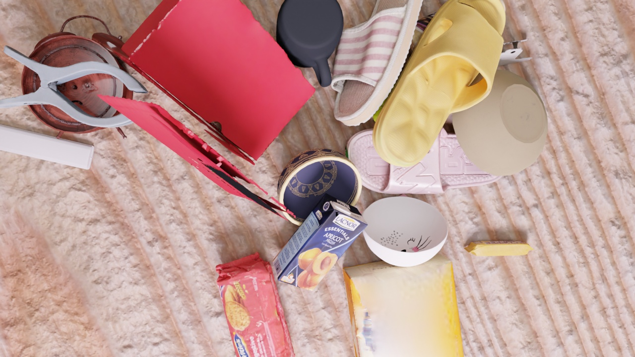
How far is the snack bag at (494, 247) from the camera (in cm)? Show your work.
Opposite edges: (465, 249), (532, 247)
True size parallel to the image plane ≈ 9.9 cm
Size in pixels = √((532 - 465)² + (249 - 247)²) = 67 px
Focal length ≈ 460 px
Depth = focal length × true size / size in pixels = 460 × 9.9 / 67 = 68.0 cm
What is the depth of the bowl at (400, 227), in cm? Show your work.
Opposite edges: (362, 232), (447, 231)
True size parallel to the image plane ≈ 11.6 cm
Size in pixels = √((447 - 362)² + (232 - 231)²) = 85 px
Depth = focal length × true size / size in pixels = 460 × 11.6 / 85 = 62.8 cm
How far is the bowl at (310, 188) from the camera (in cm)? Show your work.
Opposite edges: (277, 198), (357, 170)
True size parallel to the image plane ≈ 11.5 cm
Size in pixels = √((357 - 277)² + (198 - 170)²) = 85 px
Depth = focal length × true size / size in pixels = 460 × 11.5 / 85 = 62.2 cm
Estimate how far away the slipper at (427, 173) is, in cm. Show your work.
Opposite edges: (361, 179), (500, 177)
True size parallel to the image plane ≈ 19.5 cm
Size in pixels = √((500 - 361)² + (179 - 177)²) = 139 px
Depth = focal length × true size / size in pixels = 460 × 19.5 / 139 = 64.5 cm
